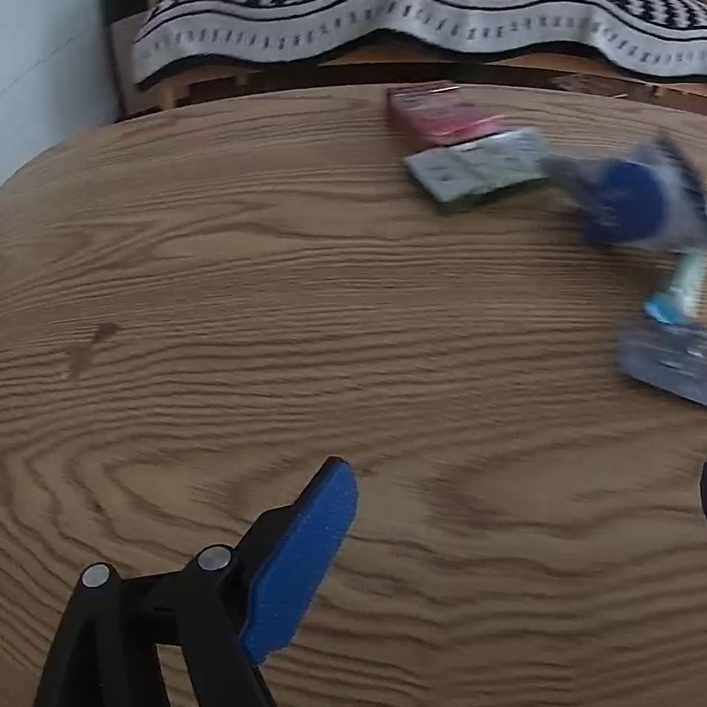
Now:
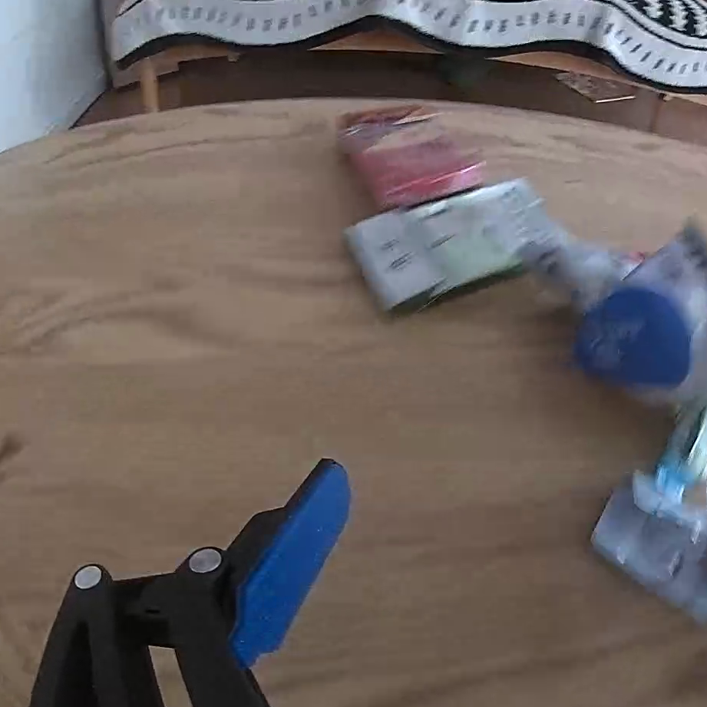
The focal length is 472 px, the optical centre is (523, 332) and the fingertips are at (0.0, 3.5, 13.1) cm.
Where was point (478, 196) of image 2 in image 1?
[500, 138]
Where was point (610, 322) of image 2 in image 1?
[606, 190]
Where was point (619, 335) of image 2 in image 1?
[613, 198]
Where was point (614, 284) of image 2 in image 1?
[608, 170]
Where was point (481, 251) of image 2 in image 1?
[509, 170]
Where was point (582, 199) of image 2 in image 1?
[581, 142]
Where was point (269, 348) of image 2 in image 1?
[347, 239]
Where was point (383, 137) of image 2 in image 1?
[423, 100]
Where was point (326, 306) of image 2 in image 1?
[391, 210]
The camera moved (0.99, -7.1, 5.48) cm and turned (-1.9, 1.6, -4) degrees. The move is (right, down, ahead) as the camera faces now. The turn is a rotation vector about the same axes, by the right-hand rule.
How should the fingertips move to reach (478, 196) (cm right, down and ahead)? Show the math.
In image 1: (500, 138)
Lens distortion: too large to triangulate
Depth by eye: about 24.1 cm
Right of the camera: about -2.4 cm
Down from the camera: about -7.1 cm
From the fingertips = (right, down, depth) - fingertips = (-2.4, -7.1, 24.1) - (0.0, 3.5, 13.1) = (-2.4, -10.6, 11.0) cm
Between the fingers? no
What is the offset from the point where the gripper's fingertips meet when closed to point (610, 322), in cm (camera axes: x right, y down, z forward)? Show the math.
In image 1: (606, 190)
Lens distortion: small
Corrected for the turn = (606, 190) rotated by (1.9, -1.6, 4) degrees = (604, 179)
Disparity in y = 179 - 322 = -143 px
Pixels from centre = 179 - 332 = -153 px
Depth = (focal length * move down - pixels from centre * move ahead) / disparity = (472 * (-7.1) - (-153) * 5.48) / (-143) = (-3351.2 - (-838.44)) / (-143) = -2512.76 / (-143) = 17.6 cm
Right of the camera = (x - centre x) * depth / focal length = (610 - 523) * 17.6 / 472 = 3.2 cm
Down from the camera = (y - centre y) * depth / focal length = (322 - 332) * 17.6 / 472 = -0.4 cm
From the fingertips = (right, down, depth) - fingertips = (3.2, -0.4, 17.6) - (0.0, 3.5, 13.1) = (3.2, -3.9, 4.5) cm
Between the fingers? no
